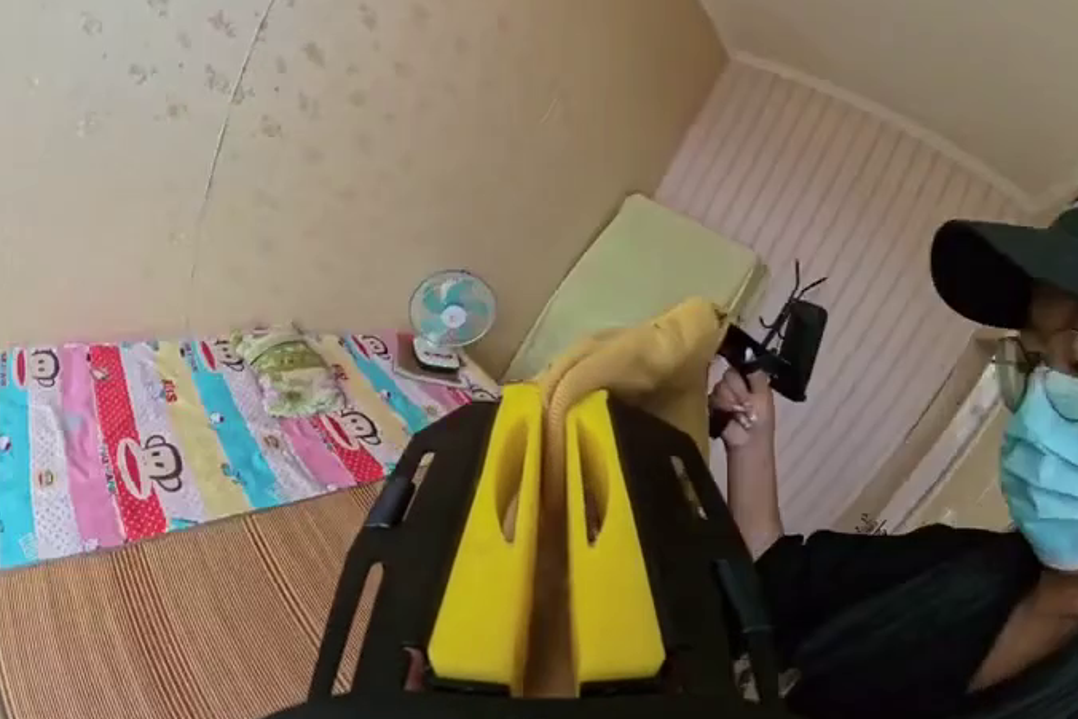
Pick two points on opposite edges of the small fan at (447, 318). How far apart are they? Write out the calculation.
Physical span ≈ 40.6 cm
Edges: (413, 292), (476, 341)
Span in the image = √((476 - 413)² + (341 - 292)²) = 80 px
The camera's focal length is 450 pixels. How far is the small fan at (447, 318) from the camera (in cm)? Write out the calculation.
Depth = focal length · physical span / span in the image = 450 · 40.6 / 80 = 228.4 cm
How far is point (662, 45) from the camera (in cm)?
220.3
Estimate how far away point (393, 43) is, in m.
1.284
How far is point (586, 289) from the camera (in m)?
3.231
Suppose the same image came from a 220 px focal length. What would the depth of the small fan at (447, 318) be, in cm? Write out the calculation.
Depth = focal length · physical span / span in the image = 220 · 40.6 / 80 = 111.7 cm
